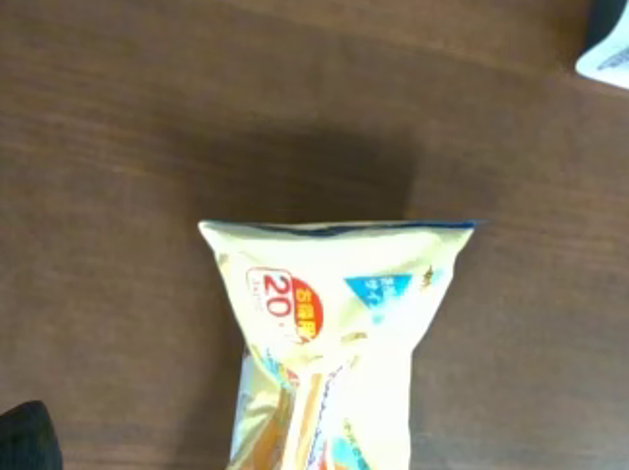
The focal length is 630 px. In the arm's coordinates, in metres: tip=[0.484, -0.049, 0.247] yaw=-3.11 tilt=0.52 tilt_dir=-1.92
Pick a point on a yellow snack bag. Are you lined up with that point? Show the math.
Yellow snack bag: pixel (337, 287)
Going straight down, the gripper lands at: (282, 298)
Offset right in the picture ≈ 0.025 m
Offset up in the picture ≈ 0.004 m
Picture right, in the arm's axes = (cos(yaw), sin(yaw)) = (cos(-3.11), sin(-3.11)) = (-1.000, -0.032)
Picture up, in the arm's axes = (-sin(yaw), cos(yaw)) = (0.032, -1.000)
Move = offset right * picture right + offset up * picture up = 0.025 * (-1.000, -0.032) + 0.004 * (0.032, -1.000) = (-0.025, -0.005) m
Target = tip + move = (0.484, -0.049) + (-0.025, -0.005) = (0.459, -0.054) m
Distance to move = sqrt((-0.025)^2 + (-0.005)^2) = 0.025 m
Lined up (within 0.02 m)? 0.025 >= 0.02, so no
